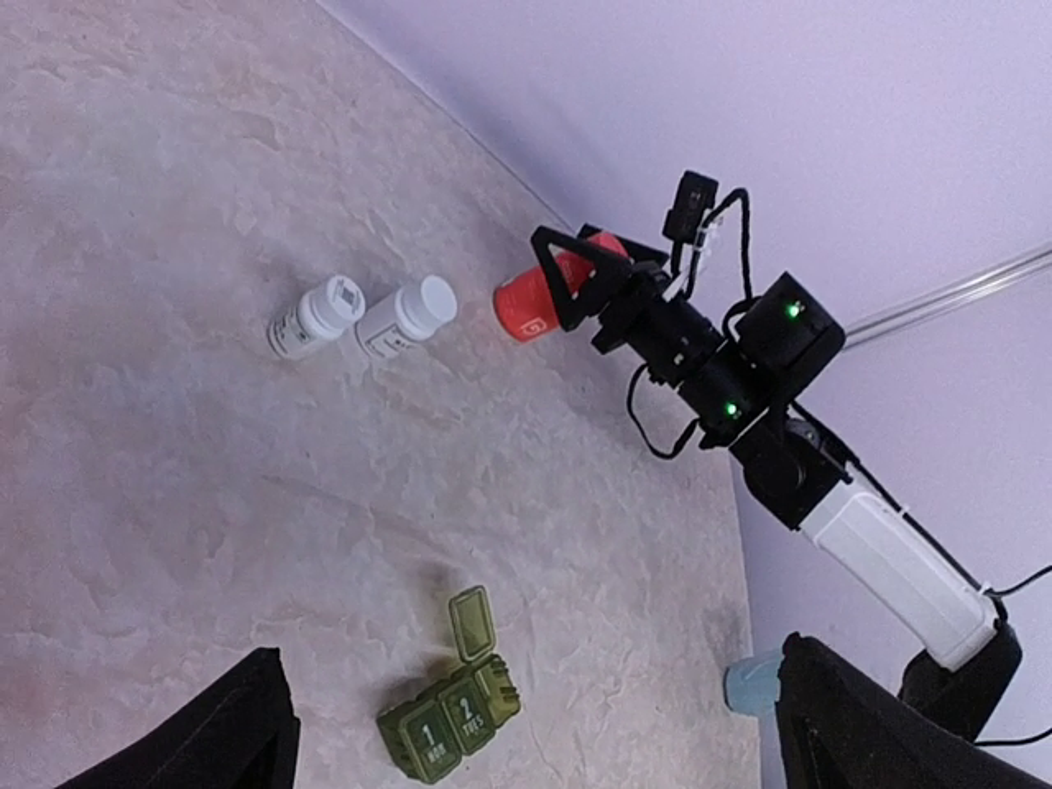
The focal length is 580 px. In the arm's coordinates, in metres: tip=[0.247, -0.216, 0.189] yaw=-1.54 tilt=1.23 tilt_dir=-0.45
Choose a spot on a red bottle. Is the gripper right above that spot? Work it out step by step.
Red bottle: pixel (523, 308)
Spot straight below the gripper: (176, 665)
Error right in the picture ≈ 0.201 m
Error up in the picture ≈ 0.292 m
Picture right, in the arm's axes = (cos(yaw), sin(yaw)) = (cos(-1.54), sin(-1.54)) = (0.031, -1.000)
Picture up, in the arm's axes = (-sin(yaw), cos(yaw)) = (1.000, 0.031)
Move = error right * picture right + error up * picture up = 0.201 * (0.031, -1.000) + 0.292 * (1.000, 0.031) = (0.298, -0.192) m
Goal = tip + move = (0.247, -0.216) + (0.298, -0.192) = (0.545, -0.408) m
Length of the move = sqrt(0.298^2 + (-0.192)^2) = 0.354 m
Lined up (within 0.02 m)? 0.354 >= 0.02, so no
